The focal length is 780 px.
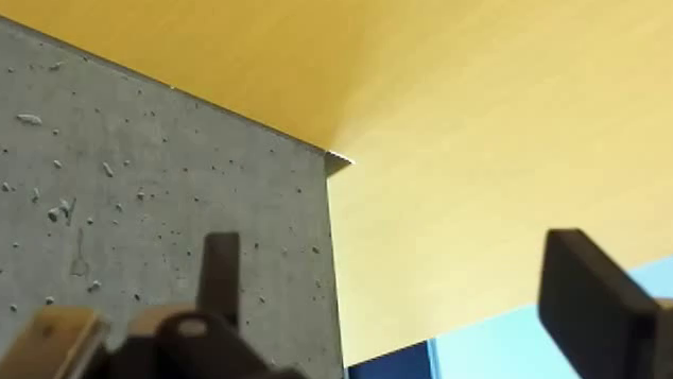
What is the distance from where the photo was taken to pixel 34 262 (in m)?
0.458

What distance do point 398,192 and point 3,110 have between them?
0.392 metres

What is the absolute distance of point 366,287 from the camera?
96.3 centimetres

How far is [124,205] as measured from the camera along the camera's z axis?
52.0 cm

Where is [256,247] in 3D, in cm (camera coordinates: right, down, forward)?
(-6.2, 4.5, 59.2)

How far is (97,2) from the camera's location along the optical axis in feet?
1.647

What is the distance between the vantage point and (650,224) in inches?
34.06

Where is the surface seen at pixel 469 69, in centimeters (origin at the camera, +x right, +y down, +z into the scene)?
(9.9, -9.0, 60.0)

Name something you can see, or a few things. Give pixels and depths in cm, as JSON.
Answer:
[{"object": "table", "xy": [646, 24], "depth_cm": 56.6}]

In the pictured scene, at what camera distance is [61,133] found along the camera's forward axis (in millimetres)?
506

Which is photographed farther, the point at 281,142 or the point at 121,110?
the point at 281,142

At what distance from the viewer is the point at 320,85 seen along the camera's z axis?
1.968 feet

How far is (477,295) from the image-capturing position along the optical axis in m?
1.021

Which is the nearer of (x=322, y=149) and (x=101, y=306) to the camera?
(x=101, y=306)

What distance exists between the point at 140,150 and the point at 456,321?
2.171ft

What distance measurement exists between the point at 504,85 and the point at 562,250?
1.588 ft

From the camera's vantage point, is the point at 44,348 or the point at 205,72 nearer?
the point at 44,348

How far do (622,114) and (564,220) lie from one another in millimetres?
199
